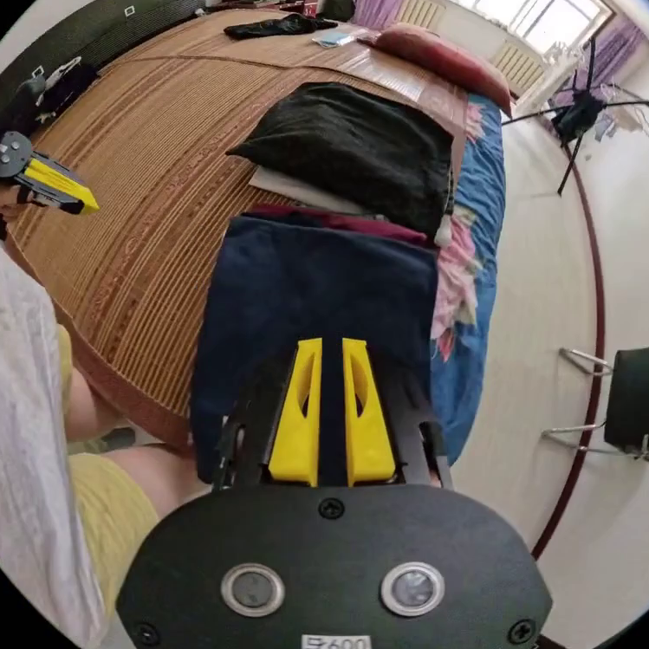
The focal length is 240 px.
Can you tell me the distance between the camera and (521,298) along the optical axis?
1225 millimetres

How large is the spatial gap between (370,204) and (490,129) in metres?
0.733

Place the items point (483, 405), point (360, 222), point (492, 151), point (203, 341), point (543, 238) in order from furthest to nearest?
point (543, 238) → point (483, 405) → point (492, 151) → point (360, 222) → point (203, 341)

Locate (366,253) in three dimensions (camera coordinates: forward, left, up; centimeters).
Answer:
(31.4, -5.7, 9.5)

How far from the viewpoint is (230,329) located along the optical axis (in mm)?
293

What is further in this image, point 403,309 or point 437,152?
point 437,152

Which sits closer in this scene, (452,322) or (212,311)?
(212,311)

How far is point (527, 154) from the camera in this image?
1.595 m

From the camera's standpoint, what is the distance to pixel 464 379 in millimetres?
394

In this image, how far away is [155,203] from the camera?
420 mm

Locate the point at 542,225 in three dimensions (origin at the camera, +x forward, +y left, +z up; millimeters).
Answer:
(1393, -1782, 780)

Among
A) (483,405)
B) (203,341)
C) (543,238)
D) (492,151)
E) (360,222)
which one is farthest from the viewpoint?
(543,238)

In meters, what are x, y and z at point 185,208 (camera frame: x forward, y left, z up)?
(0.421, 0.289, 0.235)

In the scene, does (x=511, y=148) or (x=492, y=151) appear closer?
(x=492, y=151)

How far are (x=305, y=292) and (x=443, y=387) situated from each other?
0.288 meters

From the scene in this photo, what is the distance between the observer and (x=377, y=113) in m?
0.396

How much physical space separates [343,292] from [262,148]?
0.341 metres

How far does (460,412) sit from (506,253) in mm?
1435

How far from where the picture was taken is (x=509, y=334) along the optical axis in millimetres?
1172

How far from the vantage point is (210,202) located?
0.427 m

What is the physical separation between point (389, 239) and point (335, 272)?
3.70 inches

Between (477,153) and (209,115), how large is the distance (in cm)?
80.9

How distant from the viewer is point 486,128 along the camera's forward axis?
585 mm
